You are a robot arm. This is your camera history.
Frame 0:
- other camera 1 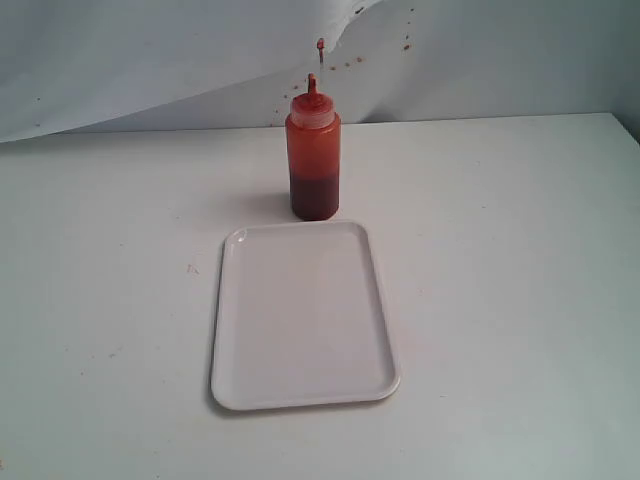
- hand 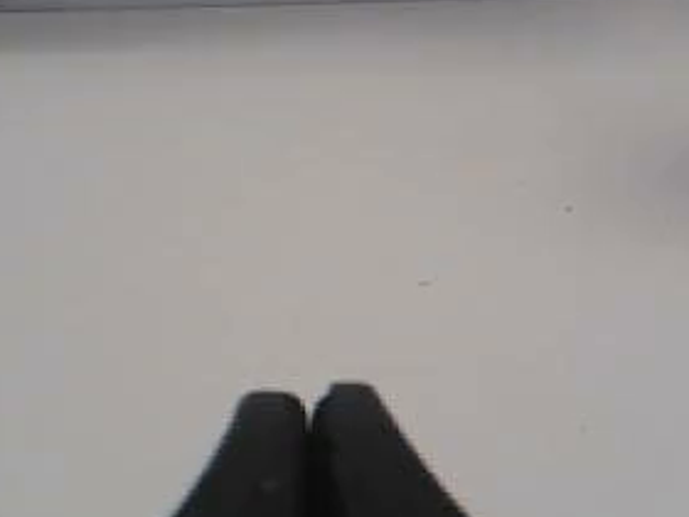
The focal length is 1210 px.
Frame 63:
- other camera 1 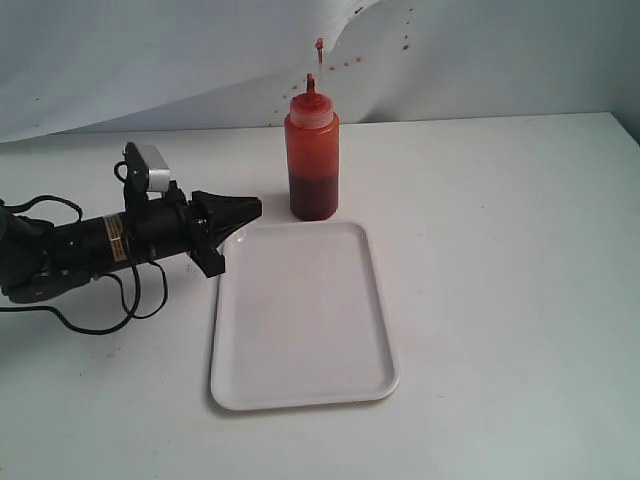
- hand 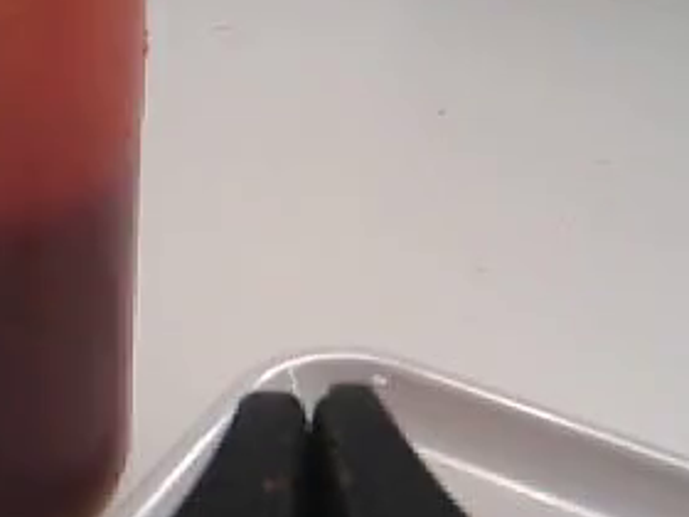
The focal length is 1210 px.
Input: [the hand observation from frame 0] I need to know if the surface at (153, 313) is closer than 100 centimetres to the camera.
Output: Yep
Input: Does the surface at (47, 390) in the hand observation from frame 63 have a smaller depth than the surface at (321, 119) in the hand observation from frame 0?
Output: Yep
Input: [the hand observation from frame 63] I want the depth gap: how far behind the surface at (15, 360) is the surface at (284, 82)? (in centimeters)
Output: 24.4 centimetres
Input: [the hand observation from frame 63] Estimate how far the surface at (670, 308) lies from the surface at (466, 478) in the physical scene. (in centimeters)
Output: 10.8 centimetres
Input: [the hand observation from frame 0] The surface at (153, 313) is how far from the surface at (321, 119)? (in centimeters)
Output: 16.2 centimetres
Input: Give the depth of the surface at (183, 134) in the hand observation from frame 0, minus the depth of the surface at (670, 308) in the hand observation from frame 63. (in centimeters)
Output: 20.1 centimetres
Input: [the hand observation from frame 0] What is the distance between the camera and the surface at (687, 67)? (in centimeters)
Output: 61.2 centimetres
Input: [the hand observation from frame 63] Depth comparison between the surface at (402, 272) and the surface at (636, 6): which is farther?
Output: The surface at (636, 6)
